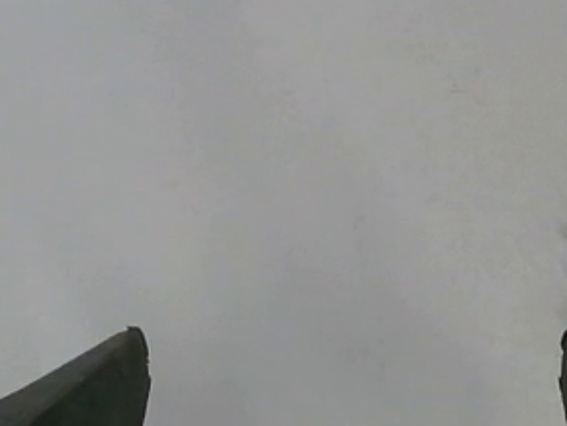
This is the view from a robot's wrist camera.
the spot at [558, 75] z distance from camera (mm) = 327
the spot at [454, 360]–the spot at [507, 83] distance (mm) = 123
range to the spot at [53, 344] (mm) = 328
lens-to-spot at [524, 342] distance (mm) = 298
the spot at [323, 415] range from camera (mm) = 303
